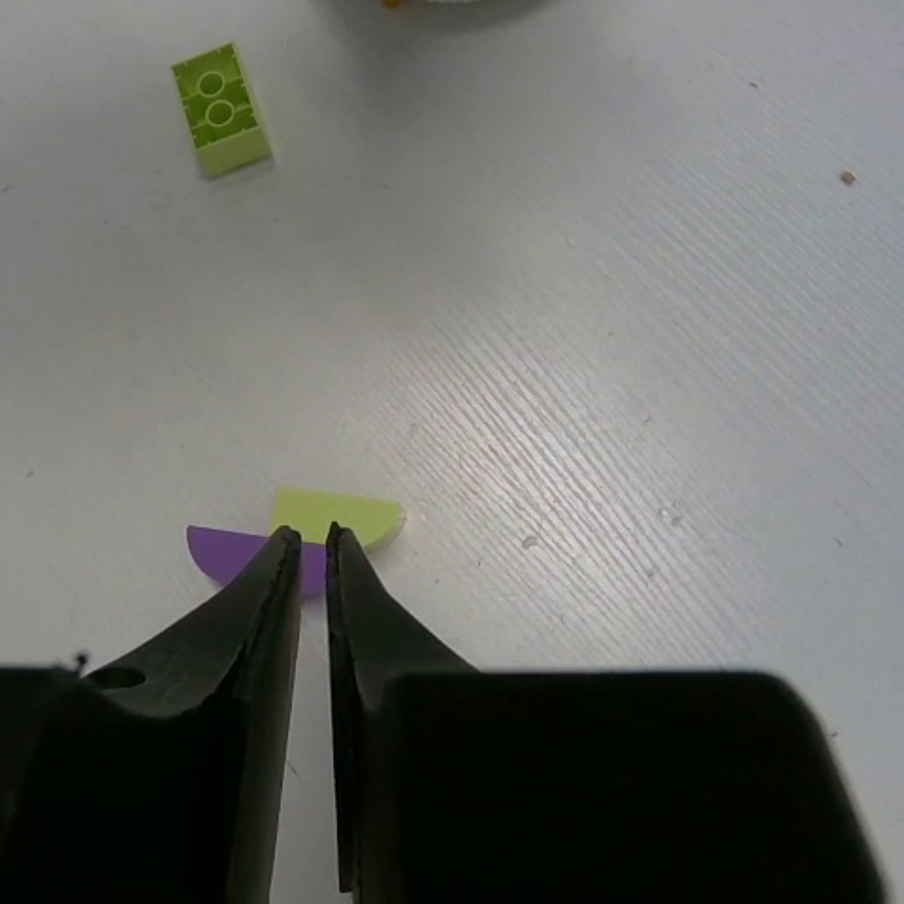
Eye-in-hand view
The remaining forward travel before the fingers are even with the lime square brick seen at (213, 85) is 26.1 cm.
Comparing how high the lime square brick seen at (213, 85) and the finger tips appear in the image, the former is higher.
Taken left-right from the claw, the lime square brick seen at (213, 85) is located 5.5 cm left.
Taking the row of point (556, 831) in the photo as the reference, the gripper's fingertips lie above it.
